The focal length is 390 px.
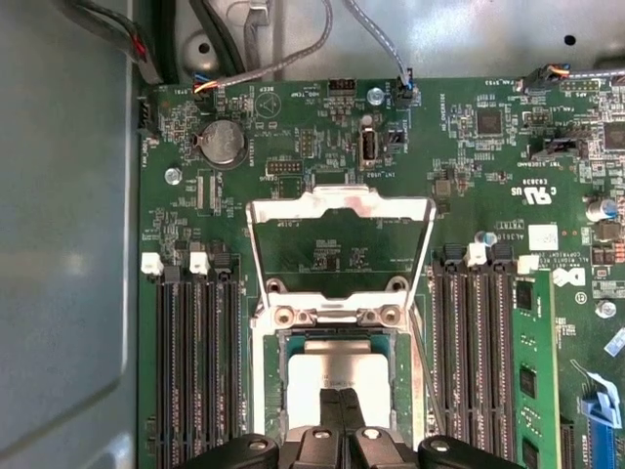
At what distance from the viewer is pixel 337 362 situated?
0.539ft

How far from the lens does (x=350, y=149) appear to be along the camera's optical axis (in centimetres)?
17.7

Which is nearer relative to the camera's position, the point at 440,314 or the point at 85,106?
the point at 85,106

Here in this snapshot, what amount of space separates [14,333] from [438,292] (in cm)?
15.3

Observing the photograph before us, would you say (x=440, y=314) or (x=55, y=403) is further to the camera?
(x=440, y=314)

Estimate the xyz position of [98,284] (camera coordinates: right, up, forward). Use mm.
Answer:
(-84, -18, 150)

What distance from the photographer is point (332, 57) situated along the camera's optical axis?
0.638 ft

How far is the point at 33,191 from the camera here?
0.116 meters

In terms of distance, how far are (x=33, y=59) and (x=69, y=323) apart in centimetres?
8.6

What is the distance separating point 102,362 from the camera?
15.1cm

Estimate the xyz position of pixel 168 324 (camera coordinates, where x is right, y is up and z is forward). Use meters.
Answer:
(-0.065, -0.038, 0.172)

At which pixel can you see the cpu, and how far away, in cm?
[338, 369], 16.4 cm

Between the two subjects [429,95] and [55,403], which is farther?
[429,95]

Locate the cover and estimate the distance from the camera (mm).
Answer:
(336, 203), 123 mm

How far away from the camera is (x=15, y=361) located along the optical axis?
10.8cm

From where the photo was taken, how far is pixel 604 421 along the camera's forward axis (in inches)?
6.21

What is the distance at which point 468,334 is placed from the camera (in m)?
0.168

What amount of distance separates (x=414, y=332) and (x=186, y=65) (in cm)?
17.3
